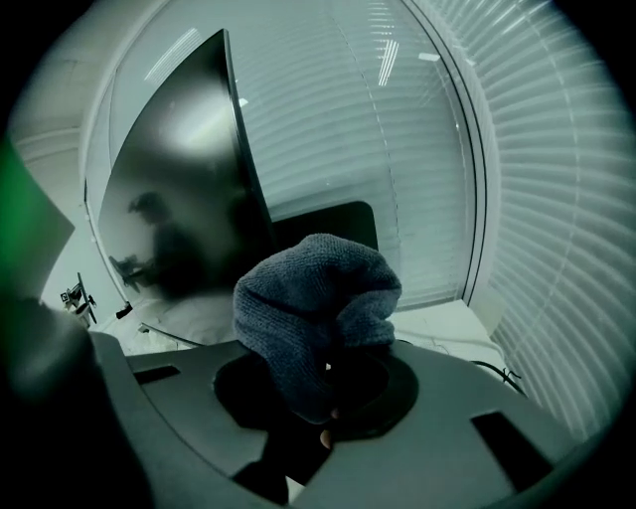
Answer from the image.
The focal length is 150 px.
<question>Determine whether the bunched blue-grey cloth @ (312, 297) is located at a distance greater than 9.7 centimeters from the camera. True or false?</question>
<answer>False</answer>
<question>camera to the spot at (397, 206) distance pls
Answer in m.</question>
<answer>~0.250 meters</answer>
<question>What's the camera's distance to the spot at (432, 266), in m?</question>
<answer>~0.281 meters</answer>
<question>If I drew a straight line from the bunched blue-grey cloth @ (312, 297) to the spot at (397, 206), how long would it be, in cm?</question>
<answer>~25.3 centimeters</answer>
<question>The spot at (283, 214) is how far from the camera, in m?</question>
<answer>~0.300 meters</answer>
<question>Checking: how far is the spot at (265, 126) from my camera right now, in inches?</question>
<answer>~9.0 inches</answer>
